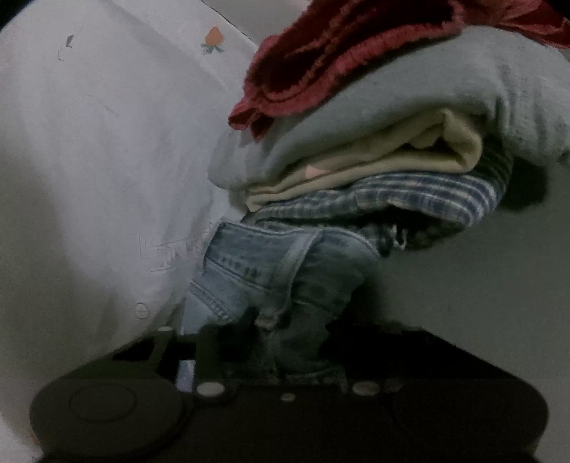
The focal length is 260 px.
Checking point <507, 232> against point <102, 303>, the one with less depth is point <507, 232>.
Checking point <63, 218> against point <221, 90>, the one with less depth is point <63, 218>.
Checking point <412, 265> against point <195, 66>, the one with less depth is point <412, 265>.
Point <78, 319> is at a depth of 0.29 meters.
